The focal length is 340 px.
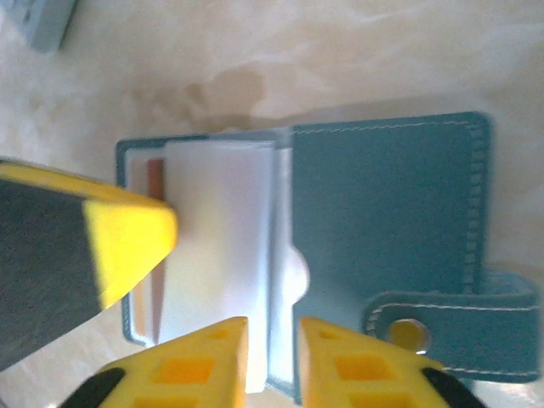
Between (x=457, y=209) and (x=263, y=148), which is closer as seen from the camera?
(x=457, y=209)

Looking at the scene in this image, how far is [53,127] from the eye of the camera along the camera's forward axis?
20.1 centimetres

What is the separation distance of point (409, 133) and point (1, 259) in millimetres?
117

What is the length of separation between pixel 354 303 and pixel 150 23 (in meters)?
0.148

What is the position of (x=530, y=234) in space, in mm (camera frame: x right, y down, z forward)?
(72, 7, 92)

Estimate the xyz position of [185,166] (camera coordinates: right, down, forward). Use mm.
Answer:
(-34, -16, 131)

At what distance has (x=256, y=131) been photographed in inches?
4.98

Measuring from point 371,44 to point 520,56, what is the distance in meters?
0.041

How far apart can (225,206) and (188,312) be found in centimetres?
4.9

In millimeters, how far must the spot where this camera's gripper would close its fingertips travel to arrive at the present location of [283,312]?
33

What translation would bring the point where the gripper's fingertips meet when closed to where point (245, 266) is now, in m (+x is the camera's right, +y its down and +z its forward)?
(-0.011, -0.013, 0.031)

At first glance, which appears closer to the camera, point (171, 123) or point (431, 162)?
point (431, 162)

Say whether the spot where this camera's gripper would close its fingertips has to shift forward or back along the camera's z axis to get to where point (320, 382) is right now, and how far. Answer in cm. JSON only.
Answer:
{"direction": "back", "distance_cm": 3.0}

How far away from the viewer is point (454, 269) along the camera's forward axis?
94mm

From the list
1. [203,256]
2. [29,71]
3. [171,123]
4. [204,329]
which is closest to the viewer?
[204,329]

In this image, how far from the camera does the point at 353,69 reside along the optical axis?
11.0 cm

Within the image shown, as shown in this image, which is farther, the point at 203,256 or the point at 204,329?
the point at 203,256

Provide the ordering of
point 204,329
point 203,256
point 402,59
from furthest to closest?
point 203,256 → point 402,59 → point 204,329

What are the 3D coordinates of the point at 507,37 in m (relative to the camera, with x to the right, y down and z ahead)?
(0.063, -0.046, 0.089)

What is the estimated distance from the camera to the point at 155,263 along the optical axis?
0.120 metres

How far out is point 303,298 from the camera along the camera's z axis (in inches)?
4.64

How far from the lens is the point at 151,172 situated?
0.145 metres

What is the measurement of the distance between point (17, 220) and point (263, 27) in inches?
4.03

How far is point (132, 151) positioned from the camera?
0.160 m

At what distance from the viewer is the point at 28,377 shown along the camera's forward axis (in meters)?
0.264

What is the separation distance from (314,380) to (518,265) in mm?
70

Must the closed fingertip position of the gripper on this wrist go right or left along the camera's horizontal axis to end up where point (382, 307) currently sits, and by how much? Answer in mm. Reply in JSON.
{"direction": "right", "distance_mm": 32}
